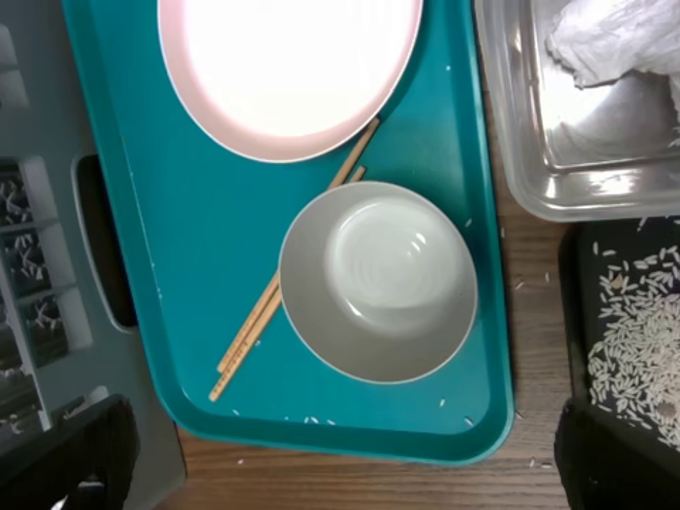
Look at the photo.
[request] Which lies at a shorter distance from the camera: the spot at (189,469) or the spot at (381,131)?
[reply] the spot at (381,131)
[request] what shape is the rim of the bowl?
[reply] The bowl's rim is round.
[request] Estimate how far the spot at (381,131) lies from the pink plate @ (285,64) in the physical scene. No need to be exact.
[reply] 8 centimetres
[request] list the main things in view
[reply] tray, plate, bowl, chopsticks, clear container, rice grains, grey crate
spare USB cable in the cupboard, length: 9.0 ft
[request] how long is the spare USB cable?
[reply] 9.0 ft
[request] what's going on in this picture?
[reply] A top-down view of a table with dishes and chopsticks on a teal tray, with a clear container and scattered white grains off to the right.
